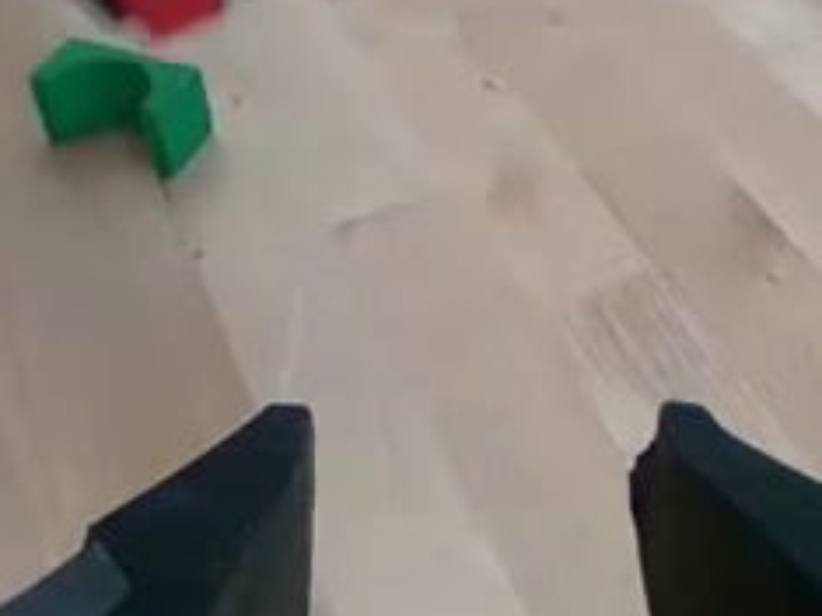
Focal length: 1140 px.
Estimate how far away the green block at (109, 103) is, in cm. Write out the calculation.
Physical size ≈ 6.8 cm
Edges: (34, 82), (210, 131)
Size in the image = sqrt((210 - 34)^2 + (131 - 82)^2) = 183 px
Depth = focal length * physical size / size in the image = 1140 * 6.8 / 183 = 42.4 cm
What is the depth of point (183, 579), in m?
0.069
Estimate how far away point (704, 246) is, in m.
0.381
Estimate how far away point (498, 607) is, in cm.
29.5
